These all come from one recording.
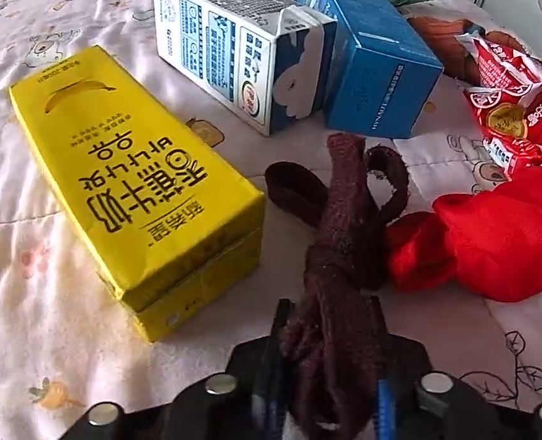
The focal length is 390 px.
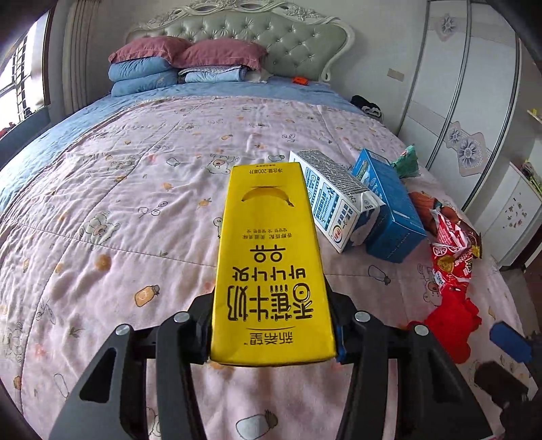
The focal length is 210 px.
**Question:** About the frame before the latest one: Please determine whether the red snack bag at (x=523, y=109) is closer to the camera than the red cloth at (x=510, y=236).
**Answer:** No.

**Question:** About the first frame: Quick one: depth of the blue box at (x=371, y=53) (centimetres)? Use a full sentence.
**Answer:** Looking through the camera, the blue box at (x=371, y=53) is about 15.2 cm away.

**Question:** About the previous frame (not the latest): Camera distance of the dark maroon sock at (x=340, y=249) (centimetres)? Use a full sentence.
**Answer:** Looking through the camera, the dark maroon sock at (x=340, y=249) is about 10.7 cm away.

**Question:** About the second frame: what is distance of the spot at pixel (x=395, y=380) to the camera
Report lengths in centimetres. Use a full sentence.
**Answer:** The z-distance from the camera to the spot at pixel (x=395, y=380) is 10.2 cm.

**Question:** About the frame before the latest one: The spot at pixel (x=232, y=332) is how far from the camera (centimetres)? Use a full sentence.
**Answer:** The distance between the lens and the spot at pixel (x=232, y=332) is 12.0 cm.

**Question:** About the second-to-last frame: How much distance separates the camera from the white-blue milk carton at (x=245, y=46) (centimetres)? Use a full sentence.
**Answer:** The white-blue milk carton at (x=245, y=46) has a depth from the camera of 15.2 cm.

